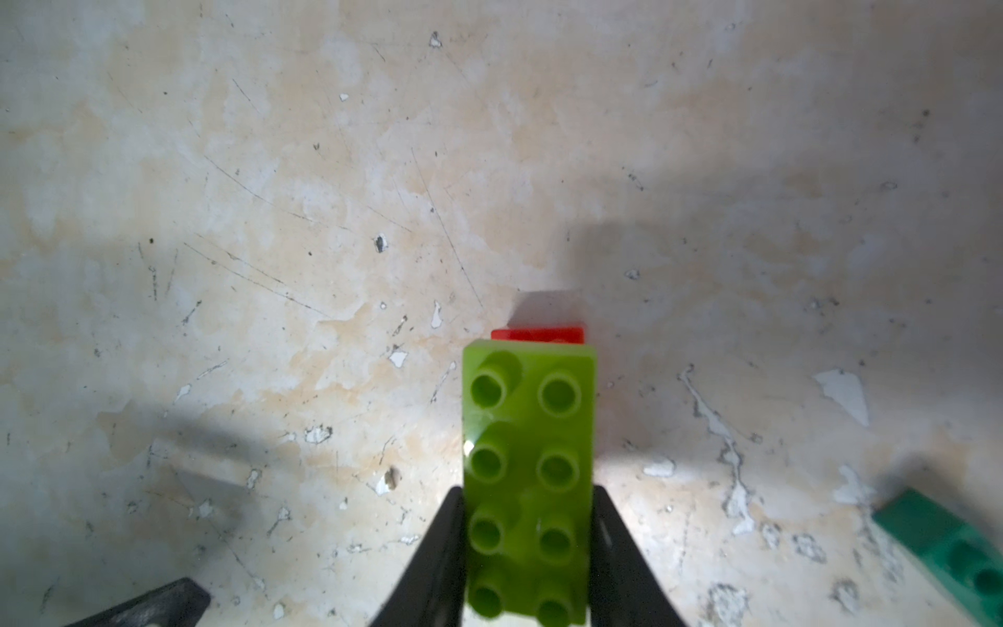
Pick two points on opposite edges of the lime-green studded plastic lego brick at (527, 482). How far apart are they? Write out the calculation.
Real size ≈ 2.8 cm
Endpoints: (464, 481), (591, 485)
Size in pixels = √((591 - 464)² + (485 - 481)²) = 127 px
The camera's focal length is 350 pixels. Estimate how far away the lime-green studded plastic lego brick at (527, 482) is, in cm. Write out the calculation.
Distance from the camera = focal length × real size / size in pixels = 350 × 2.8 / 127 = 7.7 cm
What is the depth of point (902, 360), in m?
0.11
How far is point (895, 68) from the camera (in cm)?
10.5
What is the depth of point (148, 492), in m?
0.17
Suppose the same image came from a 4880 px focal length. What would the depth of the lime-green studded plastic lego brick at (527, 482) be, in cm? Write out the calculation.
Distance from the camera = focal length × real size / size in pixels = 4880 × 2.8 / 127 = 107.6 cm
